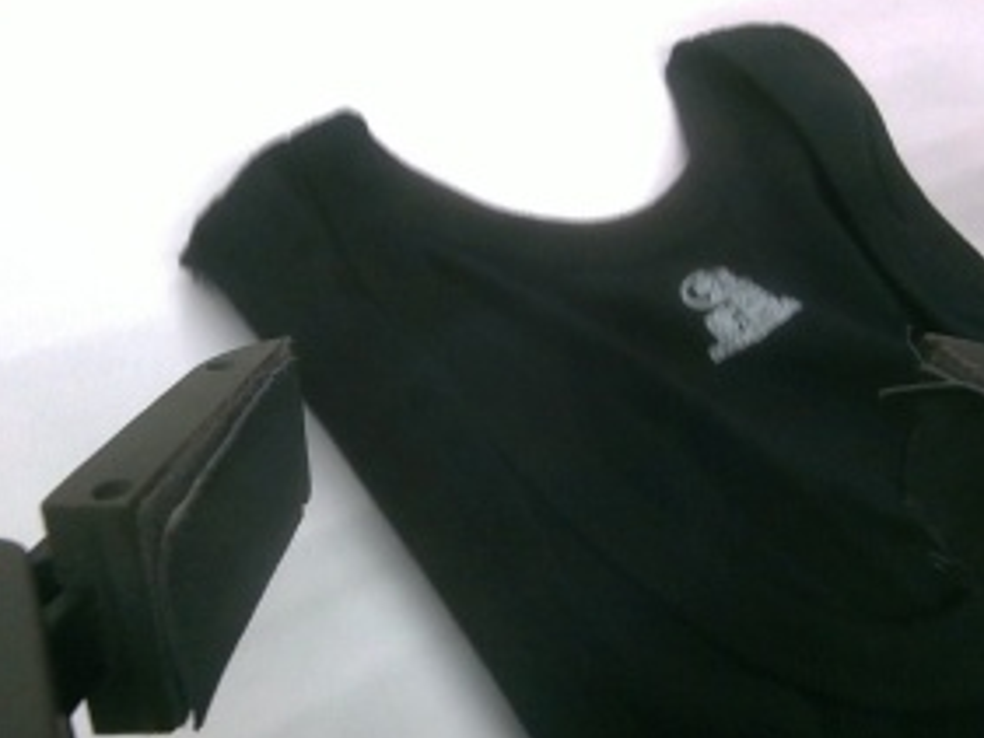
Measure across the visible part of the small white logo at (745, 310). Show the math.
Actual size ≈ 2.2 cm
Opposite edges: (724, 268), (760, 340)
Apparent size = √((760 - 724)² + (340 - 268)²) = 80 px
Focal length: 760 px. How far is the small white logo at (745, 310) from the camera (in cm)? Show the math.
Distance from the camera = focal length × actual size / apparent size = 760 × 2.2 / 80 = 20.9 cm
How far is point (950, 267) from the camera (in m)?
0.229
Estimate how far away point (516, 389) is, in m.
0.164
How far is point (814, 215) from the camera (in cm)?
22.2
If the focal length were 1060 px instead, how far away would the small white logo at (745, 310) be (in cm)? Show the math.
Distance from the camera = focal length × actual size / apparent size = 1060 × 2.2 / 80 = 29.1 cm
